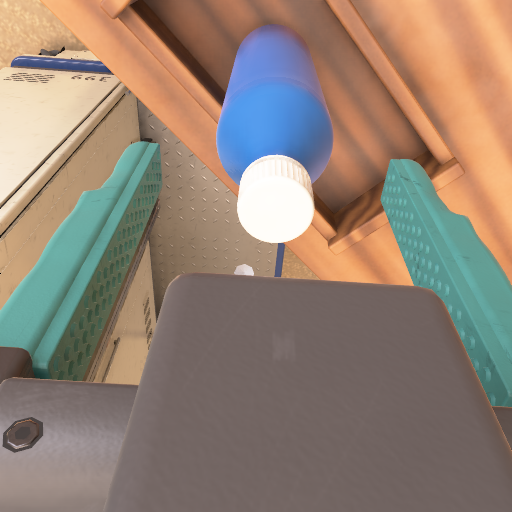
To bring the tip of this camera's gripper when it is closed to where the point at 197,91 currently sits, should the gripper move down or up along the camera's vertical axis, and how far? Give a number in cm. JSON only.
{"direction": "up", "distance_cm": 7.6}

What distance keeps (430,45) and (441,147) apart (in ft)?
0.233

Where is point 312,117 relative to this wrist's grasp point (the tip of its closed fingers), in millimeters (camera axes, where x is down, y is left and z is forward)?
(-25, -16, 17)

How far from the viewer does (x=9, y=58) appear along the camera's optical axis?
106.2 cm

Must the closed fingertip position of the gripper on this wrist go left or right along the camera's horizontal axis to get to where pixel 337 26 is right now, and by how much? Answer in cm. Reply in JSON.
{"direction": "right", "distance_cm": 4.7}

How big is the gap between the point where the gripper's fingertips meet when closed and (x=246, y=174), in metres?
0.012

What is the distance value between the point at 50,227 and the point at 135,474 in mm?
577

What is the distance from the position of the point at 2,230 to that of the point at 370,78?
37.4 centimetres

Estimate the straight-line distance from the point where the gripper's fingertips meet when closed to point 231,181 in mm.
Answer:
219

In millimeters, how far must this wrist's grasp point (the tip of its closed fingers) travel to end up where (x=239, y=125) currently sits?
30

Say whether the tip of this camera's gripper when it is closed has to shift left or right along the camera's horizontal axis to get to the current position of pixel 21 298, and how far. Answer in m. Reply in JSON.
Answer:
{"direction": "left", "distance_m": 0.053}

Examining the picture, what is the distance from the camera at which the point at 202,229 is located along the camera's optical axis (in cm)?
113.3

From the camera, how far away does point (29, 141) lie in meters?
0.606

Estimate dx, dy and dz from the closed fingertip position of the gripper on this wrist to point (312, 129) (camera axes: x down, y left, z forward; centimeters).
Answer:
(-2.0, -1.6, 1.6)

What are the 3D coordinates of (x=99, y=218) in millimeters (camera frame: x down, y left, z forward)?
(-10, 40, 117)

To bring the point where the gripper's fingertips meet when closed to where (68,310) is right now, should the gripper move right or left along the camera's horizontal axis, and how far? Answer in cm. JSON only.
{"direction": "left", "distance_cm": 4.4}

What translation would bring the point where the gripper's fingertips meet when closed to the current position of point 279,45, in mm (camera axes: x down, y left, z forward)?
(-82, -6, 78)

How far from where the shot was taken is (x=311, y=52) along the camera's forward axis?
309 mm

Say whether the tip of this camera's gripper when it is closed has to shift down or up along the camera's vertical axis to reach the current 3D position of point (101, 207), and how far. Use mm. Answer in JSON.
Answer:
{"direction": "down", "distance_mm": 17}

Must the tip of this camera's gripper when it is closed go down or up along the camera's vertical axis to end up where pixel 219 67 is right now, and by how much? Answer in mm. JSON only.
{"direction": "up", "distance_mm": 100}
